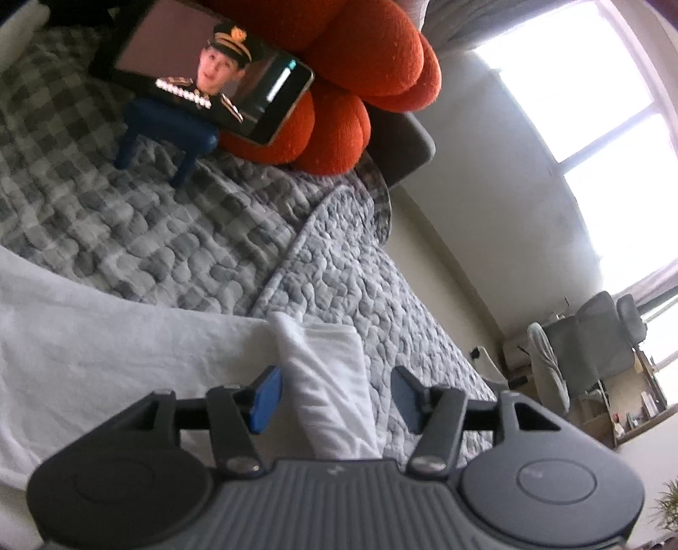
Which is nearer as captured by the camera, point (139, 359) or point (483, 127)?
point (139, 359)

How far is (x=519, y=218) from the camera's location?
1.839 meters

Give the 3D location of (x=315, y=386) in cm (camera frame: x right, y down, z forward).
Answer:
(-1.1, 4.8, 16.4)

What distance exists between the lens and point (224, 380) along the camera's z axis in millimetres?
171

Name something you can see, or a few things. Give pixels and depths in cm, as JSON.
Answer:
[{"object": "white garment", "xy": [106, 339], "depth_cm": 12.6}, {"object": "phone", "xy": [204, 76], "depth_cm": 17.1}, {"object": "white cloth", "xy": [331, 381], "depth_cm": 17.2}, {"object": "small blue stool", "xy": [170, 131], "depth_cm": 17.7}]

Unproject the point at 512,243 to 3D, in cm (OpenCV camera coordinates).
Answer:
(124.1, -36.9, 194.6)

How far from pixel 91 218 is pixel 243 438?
18.6cm

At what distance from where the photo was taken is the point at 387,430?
0.250m

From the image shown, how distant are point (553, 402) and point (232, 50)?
1.728 m

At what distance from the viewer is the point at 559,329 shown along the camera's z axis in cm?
142.2

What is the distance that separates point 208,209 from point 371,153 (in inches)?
15.14

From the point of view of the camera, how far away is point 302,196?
330 mm

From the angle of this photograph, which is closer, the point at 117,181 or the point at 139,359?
the point at 139,359

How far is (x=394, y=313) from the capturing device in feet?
1.112

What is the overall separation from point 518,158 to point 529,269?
80.9 centimetres

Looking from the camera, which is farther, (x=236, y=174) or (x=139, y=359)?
(x=236, y=174)

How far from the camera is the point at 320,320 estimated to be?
0.252 metres

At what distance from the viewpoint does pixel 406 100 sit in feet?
1.095
